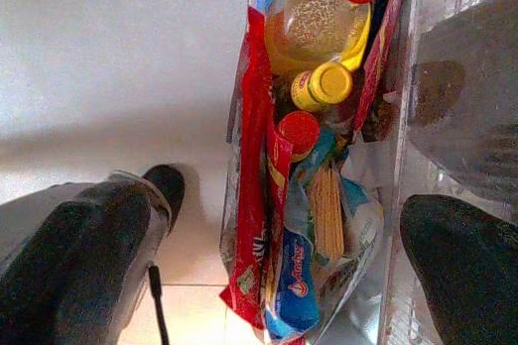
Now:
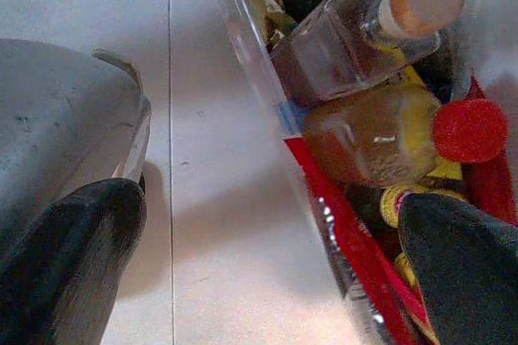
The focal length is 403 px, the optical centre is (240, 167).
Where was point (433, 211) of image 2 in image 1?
on the gripper
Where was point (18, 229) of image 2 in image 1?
on the gripper
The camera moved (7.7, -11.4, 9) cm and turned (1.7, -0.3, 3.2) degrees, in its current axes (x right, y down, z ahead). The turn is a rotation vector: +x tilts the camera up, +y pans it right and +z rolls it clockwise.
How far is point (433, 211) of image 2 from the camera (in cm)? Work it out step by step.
In image 1: it moves with the camera, so can't triangulate
Depth ≈ 8.6 cm
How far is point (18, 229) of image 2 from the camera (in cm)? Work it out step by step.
In image 1: it moves with the camera, so can't triangulate
Depth ≈ 8.5 cm
